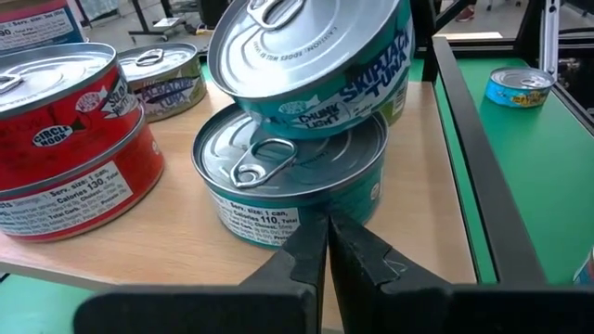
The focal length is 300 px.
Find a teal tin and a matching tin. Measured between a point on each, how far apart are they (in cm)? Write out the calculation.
Teal tin: pixel (310, 57), depth ≈ 9.8 cm
Matching tin: pixel (521, 84), depth ≈ 44.8 cm
Gap in the image plane ≈ 34.2 cm
Depth gap = 44.8 − 9.8 = 35.0 cm
Straight-line distance = √(gap in the image plane² + depth gap²) = √(34.2² + 35.0²) = 48.9 cm
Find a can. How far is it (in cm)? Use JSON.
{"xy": [161, 65], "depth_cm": 23.3}
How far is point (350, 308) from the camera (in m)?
0.077
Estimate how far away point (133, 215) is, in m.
0.149
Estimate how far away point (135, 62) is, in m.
0.247
